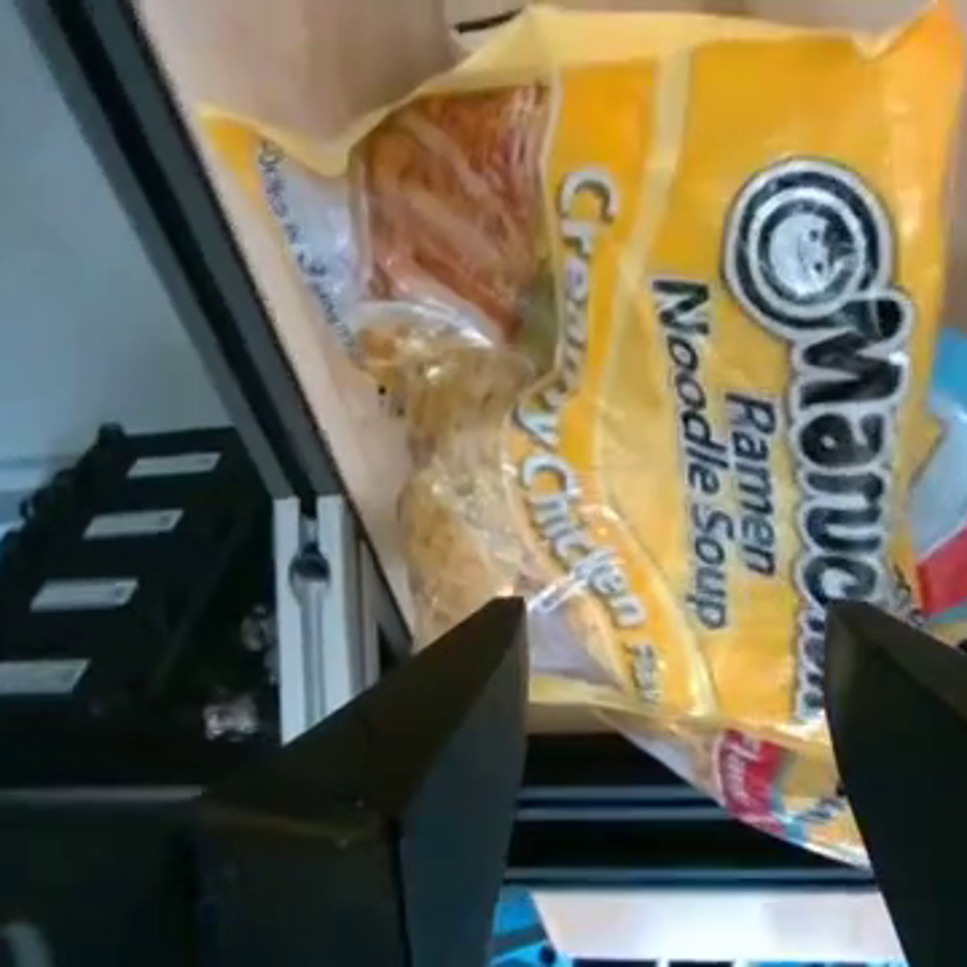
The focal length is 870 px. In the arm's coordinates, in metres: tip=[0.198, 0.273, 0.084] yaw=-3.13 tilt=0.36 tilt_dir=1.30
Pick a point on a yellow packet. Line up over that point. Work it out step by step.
Yellow packet: at (667, 377)
Spot straight below the gripper: (689, 483)
Gap right in the picture ~ -0.004 m
Gap up in the picture ~ 0.017 m
Picture right, in the arm's axes = (cos(yaw), sin(yaw)) = (cos(-3.13), sin(-3.13)) = (-1.000, -0.012)
Picture up, in the arm's axes = (-sin(yaw), cos(yaw)) = (0.012, -1.000)
Move = gap right * picture right + gap up * picture up = -0.004 * (-1.000, -0.012) + 0.017 * (0.012, -1.000) = (0.004, -0.017) m
Target = tip + move = (0.198, 0.273) + (0.004, -0.017) = (0.202, 0.256) m
Length of the move = sqrt(0.004**2 + (-0.017)**2) = 0.017 m
Lined up already (within 0.02 m)? 0.017 < 0.02, so yes
